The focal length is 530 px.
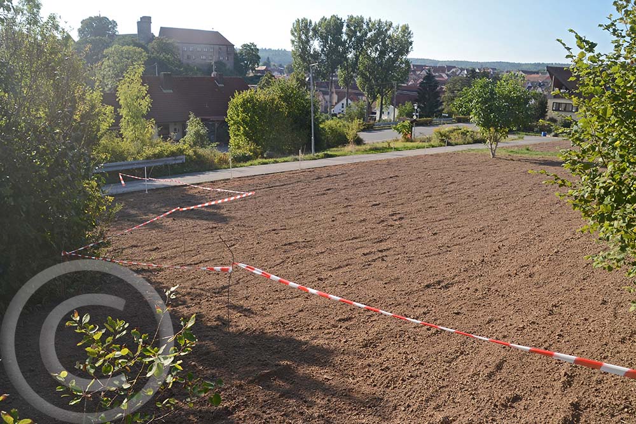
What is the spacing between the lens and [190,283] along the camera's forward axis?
8555 millimetres

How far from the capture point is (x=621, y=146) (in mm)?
4953

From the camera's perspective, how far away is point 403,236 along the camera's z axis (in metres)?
11.3

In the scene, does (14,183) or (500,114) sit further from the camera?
(500,114)

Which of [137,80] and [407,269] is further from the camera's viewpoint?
[137,80]

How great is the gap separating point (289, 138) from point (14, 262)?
2516 cm

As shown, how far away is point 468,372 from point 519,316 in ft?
5.90

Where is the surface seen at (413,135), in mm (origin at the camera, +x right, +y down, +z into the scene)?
(8159, -6603, 45344)

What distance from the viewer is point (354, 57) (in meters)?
75.1

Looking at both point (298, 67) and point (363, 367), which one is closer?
point (363, 367)

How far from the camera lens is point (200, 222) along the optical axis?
12.6m

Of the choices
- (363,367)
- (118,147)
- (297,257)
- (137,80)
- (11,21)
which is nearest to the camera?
(363,367)

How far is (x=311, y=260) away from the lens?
9.70 metres

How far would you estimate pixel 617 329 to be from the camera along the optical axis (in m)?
6.73

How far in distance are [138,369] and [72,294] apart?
2853 millimetres

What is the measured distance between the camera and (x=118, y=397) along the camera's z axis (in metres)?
5.18

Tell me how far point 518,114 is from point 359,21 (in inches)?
2088

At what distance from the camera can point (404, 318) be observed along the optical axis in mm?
6551

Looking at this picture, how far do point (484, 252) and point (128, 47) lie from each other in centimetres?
7197

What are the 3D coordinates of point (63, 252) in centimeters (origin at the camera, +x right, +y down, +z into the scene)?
(-384, 60, 798)

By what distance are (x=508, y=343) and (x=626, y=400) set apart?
123cm

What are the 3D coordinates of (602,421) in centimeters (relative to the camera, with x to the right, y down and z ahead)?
(262, 193, 487)

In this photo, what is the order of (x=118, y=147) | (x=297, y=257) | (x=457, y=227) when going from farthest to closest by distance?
(x=118, y=147) → (x=457, y=227) → (x=297, y=257)
